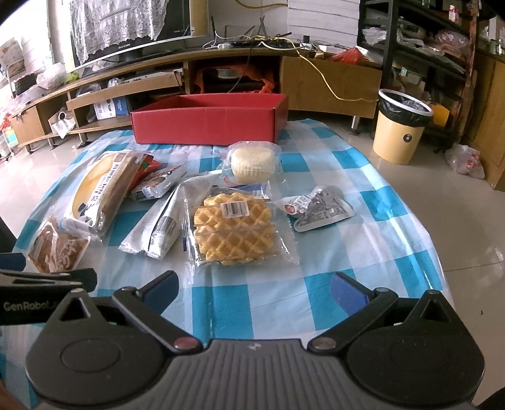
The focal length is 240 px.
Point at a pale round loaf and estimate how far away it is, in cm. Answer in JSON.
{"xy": [253, 164], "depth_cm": 28.6}
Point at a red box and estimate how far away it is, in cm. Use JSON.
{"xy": [228, 118], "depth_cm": 34.6}
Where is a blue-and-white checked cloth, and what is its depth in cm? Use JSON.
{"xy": [381, 247], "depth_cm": 24.0}
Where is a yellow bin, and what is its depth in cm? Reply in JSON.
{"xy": [404, 117], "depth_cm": 69.7}
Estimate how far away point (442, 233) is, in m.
0.596
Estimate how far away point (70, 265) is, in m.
0.197
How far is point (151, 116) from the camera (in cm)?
36.7
